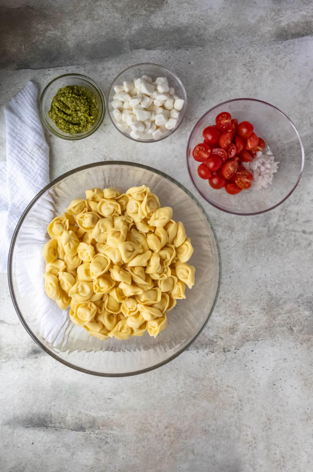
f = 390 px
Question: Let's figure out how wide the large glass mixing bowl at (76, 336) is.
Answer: 271 mm

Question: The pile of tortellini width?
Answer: 184 mm

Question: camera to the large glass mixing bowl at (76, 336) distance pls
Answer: 504 mm

